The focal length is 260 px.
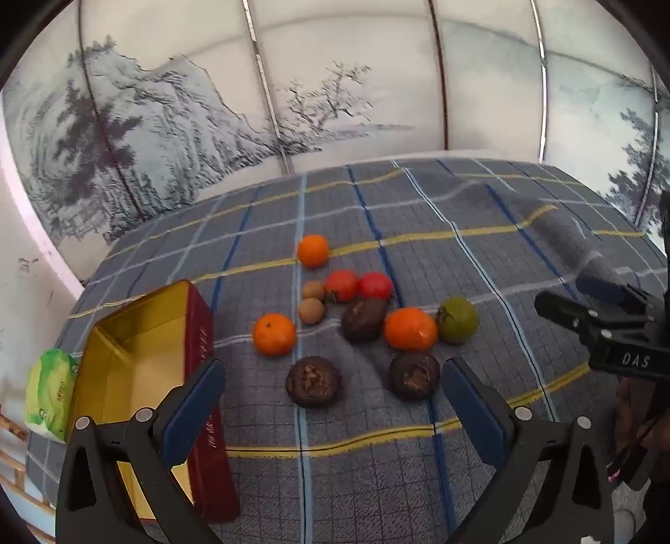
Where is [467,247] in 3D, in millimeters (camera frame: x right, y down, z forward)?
(154, -43, 268)

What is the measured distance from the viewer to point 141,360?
25.3 centimetres

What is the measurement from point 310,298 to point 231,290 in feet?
0.455

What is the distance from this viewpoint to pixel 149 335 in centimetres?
27.3

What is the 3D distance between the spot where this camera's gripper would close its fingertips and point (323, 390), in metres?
0.063

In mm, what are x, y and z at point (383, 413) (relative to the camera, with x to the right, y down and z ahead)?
(36, 94, 168)

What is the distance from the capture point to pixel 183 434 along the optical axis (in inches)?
2.59

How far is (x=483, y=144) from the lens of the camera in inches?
21.15

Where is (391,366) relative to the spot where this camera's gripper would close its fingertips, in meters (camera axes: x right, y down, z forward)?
(0.042, 0.025, 0.046)

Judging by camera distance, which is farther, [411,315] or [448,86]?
[448,86]

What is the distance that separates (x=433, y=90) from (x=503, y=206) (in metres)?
0.517

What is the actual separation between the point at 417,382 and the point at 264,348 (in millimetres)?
135

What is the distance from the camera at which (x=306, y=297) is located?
25.7 centimetres

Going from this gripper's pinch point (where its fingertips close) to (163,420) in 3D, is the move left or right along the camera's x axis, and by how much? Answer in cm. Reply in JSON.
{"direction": "left", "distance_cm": 5.4}

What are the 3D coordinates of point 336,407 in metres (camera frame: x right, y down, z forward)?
(0.002, 0.094, 0.181)

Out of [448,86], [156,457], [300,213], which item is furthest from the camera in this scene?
[448,86]

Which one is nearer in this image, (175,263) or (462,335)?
(462,335)

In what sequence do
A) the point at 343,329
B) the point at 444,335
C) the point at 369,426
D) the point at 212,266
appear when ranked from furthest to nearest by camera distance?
the point at 212,266 → the point at 343,329 → the point at 444,335 → the point at 369,426

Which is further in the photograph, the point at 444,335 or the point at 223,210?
the point at 223,210

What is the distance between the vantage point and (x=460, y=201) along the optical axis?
0.333m

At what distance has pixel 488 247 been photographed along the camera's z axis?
0.259 m

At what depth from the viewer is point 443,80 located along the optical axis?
0.519 metres

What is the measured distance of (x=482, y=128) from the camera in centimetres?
62.9

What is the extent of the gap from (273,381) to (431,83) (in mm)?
798

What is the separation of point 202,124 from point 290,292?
57.0 cm

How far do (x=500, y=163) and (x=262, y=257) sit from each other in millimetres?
503

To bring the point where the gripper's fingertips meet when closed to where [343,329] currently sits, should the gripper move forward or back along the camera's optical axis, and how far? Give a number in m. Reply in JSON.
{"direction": "forward", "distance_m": 0.088}
